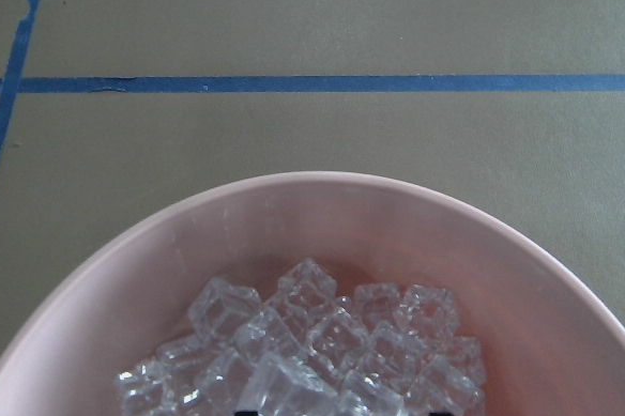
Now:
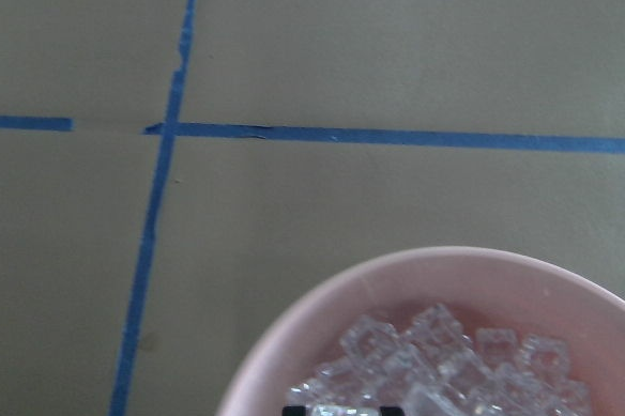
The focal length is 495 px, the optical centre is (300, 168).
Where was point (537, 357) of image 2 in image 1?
[420, 311]
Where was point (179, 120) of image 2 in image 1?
[22, 75]
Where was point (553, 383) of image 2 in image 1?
[438, 340]
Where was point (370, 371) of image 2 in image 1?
[220, 346]
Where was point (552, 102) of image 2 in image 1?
[447, 39]
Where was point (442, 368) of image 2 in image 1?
[309, 335]
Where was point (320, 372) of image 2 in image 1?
[162, 354]
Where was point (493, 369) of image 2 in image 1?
[370, 331]
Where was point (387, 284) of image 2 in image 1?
[228, 231]
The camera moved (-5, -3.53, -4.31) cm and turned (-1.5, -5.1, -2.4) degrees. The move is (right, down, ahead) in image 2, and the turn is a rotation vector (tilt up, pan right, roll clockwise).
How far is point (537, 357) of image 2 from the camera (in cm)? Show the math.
In image 1: (420, 311)
Lens distortion: small
Corrected for the turn = (420, 311) rotated by (1.5, 5.1, 2.4) degrees = (461, 306)
Parallax in x = 461 - 537 = -76 px
Pixels from centre = 461 - 300 = 161 px
Depth = (focal length · move right - pixels from centre · move ahead) / parallax = (495 · (-5) - 161 · (-4.31)) / (-76) = (-2475 - (-693.91)) / (-76) = -1781.09 / (-76) = 23.4 cm
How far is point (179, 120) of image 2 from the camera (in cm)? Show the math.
In image 1: (22, 75)
Lens distortion: small
Corrected for the turn = (22, 75) rotated by (1.5, 5.1, 2.4) degrees = (80, 56)
Parallax in x = 80 - 179 = -99 px
Pixels from centre = 80 - 300 = -220 px
Depth = (focal length · move right - pixels from centre · move ahead) / parallax = (495 · (-5) - (-220) · (-4.31)) / (-99) = (-2475 - 948.2) / (-99) = -3423.2 / (-99) = 34.6 cm
